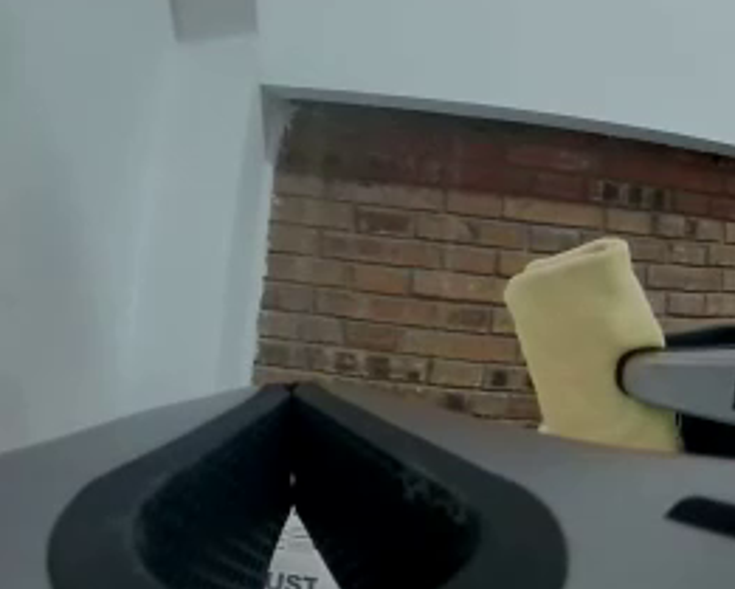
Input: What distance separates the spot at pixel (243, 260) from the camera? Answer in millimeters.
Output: Maybe 736mm.
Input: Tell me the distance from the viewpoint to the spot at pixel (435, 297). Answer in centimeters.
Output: 89.1cm.
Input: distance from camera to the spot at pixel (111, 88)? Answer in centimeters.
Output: Around 43.5cm.
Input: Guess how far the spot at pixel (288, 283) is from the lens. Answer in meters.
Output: I'd estimate 0.862m.
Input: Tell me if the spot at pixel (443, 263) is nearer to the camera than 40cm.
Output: no
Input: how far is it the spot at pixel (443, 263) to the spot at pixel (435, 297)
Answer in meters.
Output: Around 0.071m.
